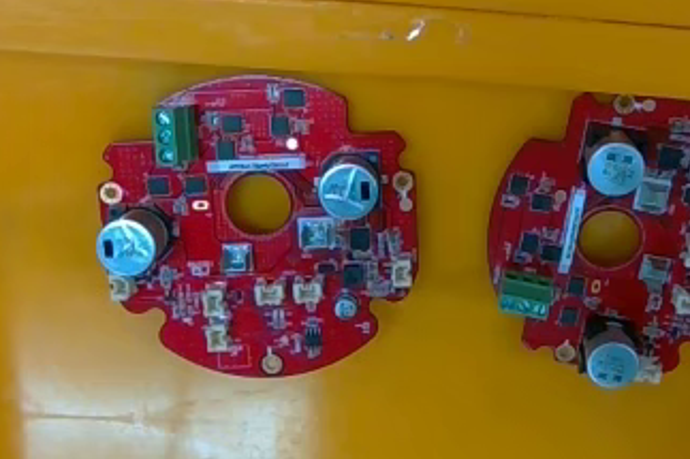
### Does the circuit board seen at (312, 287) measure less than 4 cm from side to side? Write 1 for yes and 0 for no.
0

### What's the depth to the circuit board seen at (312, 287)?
Depth: 24.9 cm.

